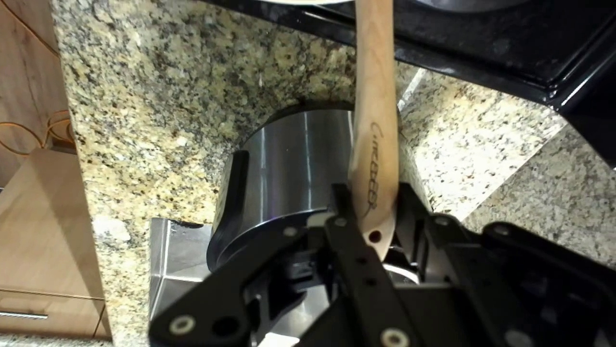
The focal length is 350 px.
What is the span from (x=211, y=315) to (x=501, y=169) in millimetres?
536

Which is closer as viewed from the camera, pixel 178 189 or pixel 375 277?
pixel 375 277

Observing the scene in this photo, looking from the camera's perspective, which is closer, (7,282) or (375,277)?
(375,277)

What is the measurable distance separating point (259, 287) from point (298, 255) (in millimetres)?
21

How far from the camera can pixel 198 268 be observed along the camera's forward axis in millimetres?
1025

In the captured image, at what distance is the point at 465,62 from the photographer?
12.92 inches

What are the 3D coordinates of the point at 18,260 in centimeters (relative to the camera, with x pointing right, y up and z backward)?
(-94.5, -28.1, -114.4)

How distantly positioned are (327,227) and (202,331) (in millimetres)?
57

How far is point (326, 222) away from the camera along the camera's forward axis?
129 millimetres

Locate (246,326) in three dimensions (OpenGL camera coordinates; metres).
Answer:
(-0.015, -0.036, -0.084)

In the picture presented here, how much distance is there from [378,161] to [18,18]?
1509mm

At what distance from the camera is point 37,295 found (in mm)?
1095

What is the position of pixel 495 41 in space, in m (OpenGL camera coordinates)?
(0.167, 0.120, -0.319)

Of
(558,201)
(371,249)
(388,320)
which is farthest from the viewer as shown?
(558,201)

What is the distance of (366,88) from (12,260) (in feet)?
4.676

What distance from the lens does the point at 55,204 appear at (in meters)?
1.317

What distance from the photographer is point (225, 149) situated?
1.564ft

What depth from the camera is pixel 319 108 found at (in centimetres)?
38.8

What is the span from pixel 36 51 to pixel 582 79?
1575 mm

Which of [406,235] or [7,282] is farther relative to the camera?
[7,282]

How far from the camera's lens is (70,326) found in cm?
106.5

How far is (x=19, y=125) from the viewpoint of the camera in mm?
1479

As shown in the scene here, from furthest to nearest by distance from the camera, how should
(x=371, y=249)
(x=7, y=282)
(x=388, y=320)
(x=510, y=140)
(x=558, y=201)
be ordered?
(x=7, y=282) > (x=510, y=140) > (x=558, y=201) > (x=371, y=249) > (x=388, y=320)
